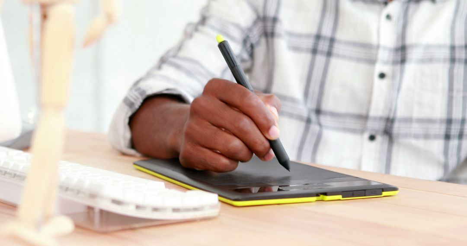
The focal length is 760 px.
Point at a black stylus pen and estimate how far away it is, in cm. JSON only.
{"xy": [247, 85], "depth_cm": 81.9}
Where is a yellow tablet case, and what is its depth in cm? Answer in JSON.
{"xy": [268, 178], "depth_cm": 75.8}
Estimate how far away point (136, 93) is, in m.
1.059
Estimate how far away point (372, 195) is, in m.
0.728
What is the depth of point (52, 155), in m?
0.493
